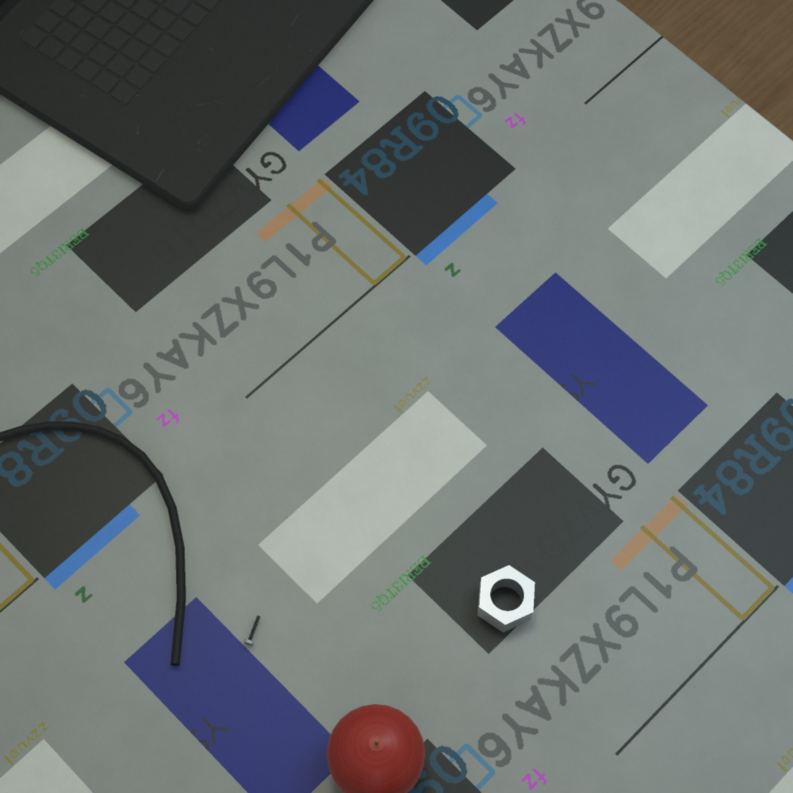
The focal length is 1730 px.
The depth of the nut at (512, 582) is 1.2 metres.
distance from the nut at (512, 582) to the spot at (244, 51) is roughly 0.5 metres
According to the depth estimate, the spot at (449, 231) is 1.4 metres from the camera.
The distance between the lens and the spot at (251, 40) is 1.4 metres.
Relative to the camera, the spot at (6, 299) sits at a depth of 1.3 metres.
